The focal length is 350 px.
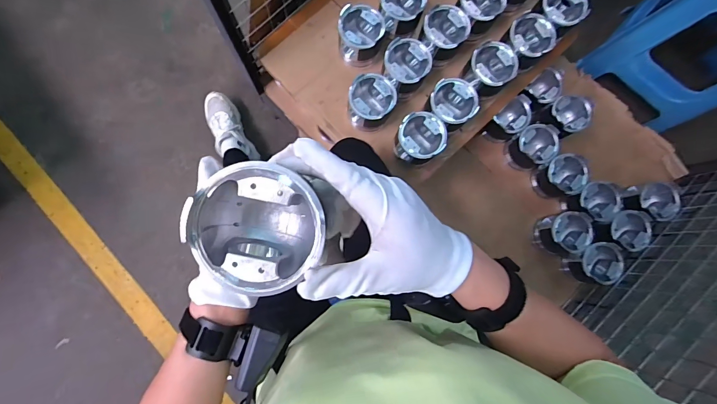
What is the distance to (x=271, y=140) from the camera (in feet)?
3.751

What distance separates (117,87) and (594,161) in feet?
4.925

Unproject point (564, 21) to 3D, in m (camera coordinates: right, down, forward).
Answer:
(0.435, -0.382, 0.779)

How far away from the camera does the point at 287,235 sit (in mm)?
313

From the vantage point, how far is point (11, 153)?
3.511ft

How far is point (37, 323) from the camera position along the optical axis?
3.369 ft

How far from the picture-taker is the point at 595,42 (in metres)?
1.251

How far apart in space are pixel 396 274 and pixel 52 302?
127.3cm

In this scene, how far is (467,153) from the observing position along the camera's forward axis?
937mm

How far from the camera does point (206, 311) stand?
0.332 metres

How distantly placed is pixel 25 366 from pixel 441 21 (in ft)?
4.967

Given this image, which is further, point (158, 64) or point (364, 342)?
point (158, 64)

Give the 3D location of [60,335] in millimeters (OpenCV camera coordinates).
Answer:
(-919, 412, 1025)

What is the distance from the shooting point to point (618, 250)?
87.9 centimetres

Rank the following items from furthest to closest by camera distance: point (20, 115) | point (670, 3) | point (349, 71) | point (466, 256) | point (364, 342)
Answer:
point (20, 115) → point (670, 3) → point (349, 71) → point (364, 342) → point (466, 256)

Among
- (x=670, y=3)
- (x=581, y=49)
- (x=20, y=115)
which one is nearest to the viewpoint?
(x=670, y=3)

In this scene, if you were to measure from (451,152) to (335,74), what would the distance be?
0.330 metres

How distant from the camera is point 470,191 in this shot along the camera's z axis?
946 millimetres

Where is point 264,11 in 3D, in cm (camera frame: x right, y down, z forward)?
(-21.0, -41.9, 77.7)

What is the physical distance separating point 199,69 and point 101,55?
0.334m

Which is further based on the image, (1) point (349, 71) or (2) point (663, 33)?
(2) point (663, 33)

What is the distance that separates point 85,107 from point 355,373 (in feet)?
4.232

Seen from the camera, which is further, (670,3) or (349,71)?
(670,3)
